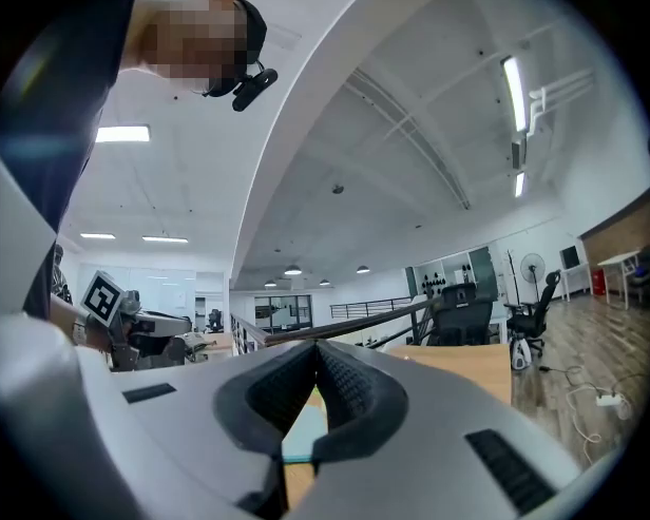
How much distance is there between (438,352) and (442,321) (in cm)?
44.8

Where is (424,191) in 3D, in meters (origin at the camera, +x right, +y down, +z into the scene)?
(2.456, -1.689, 3.401)

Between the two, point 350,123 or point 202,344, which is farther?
point 350,123

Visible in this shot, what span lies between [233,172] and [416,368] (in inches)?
130.39

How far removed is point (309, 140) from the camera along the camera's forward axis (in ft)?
7.098

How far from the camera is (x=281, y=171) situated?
111.6 cm

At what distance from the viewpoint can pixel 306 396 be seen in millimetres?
84

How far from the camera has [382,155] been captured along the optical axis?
2498 millimetres

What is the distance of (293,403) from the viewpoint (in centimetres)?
7.2

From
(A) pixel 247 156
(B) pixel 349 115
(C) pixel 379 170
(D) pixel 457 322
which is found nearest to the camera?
(D) pixel 457 322

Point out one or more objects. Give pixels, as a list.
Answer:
- pouch [300,432]

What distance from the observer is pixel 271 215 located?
3.733m

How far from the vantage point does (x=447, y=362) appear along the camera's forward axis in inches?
24.84

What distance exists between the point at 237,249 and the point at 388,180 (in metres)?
3.302

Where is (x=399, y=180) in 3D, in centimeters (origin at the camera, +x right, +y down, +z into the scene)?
(162.3, -172.3, 309.9)

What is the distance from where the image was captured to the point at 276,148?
91.2 centimetres

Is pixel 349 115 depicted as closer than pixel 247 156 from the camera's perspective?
Yes

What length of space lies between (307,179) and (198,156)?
200.4 cm
